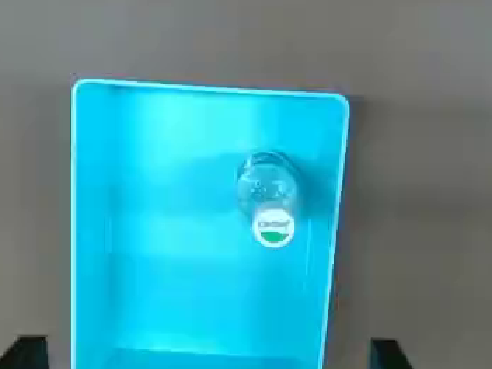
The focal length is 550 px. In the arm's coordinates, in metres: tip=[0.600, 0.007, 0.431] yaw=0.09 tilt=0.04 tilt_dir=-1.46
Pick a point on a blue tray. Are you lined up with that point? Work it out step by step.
Blue tray: at (105, 246)
Going straight down, the gripper lands at: (239, 151)
Error right in the image ≈ -0.144 m
Error up in the image ≈ -0.100 m
Image right, in the arm's axes = (cos(yaw), sin(yaw)) = (cos(0.09), sin(0.09)) = (0.996, 0.090)
Image up, in the arm's axes = (-sin(yaw), cos(yaw)) = (-0.090, 0.996)
Move = error right * image right + error up * image up = -0.144 * (0.996, 0.090) + (-0.100) * (-0.090, 0.996) = (-0.134, -0.113) m
Target = tip + move = (0.600, 0.007) + (-0.134, -0.113) = (0.466, -0.106) m
Distance to move = sqrt((-0.134)^2 + (-0.113)^2) = 0.175 m
Lined up (within 0.02 m)? 0.175 >= 0.02, so no
